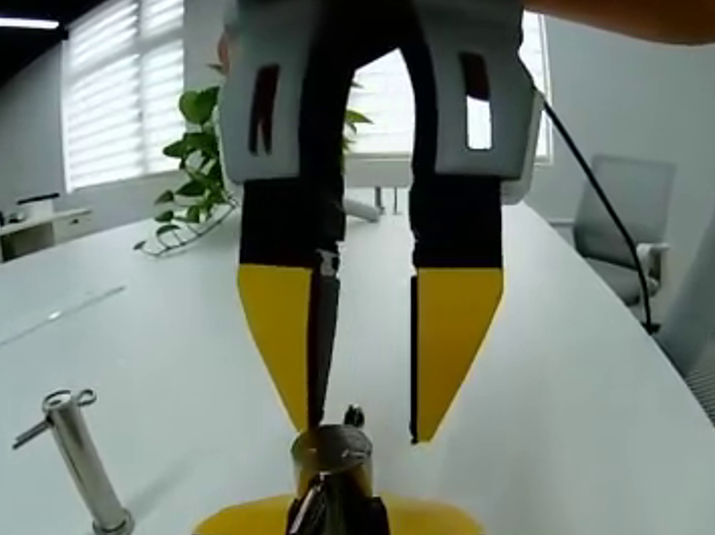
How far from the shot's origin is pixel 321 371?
0.109 metres

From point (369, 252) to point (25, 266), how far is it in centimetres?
71.5

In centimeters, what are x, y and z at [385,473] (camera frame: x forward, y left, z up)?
(16.8, -1.3, -8.9)

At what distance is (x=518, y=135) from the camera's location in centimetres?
9.7

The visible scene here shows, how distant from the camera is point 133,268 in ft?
1.903

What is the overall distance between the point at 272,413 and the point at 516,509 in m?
0.136

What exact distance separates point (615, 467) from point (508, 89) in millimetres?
169

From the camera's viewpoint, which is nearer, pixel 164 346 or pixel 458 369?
pixel 458 369

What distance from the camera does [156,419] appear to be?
0.676 feet

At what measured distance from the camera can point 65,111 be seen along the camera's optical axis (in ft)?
10.743

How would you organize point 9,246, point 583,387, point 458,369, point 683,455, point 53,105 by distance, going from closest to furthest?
1. point 458,369
2. point 683,455
3. point 583,387
4. point 9,246
5. point 53,105

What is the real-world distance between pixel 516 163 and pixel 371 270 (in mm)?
410

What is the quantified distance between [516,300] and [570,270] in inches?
6.35

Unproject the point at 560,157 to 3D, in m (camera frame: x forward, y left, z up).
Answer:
(2.067, -1.099, 0.612)

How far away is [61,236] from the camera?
2525 millimetres

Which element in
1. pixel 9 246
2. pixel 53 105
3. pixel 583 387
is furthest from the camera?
pixel 53 105

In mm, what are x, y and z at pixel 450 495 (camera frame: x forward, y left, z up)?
(152, -39, -92)

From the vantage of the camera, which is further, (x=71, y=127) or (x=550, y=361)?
(x=71, y=127)

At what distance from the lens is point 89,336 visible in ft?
1.069

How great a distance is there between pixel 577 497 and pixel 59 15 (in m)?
4.923

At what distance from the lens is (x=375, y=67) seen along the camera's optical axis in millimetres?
2315

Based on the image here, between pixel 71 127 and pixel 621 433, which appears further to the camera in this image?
pixel 71 127

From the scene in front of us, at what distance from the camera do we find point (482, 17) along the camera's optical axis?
9.6 cm
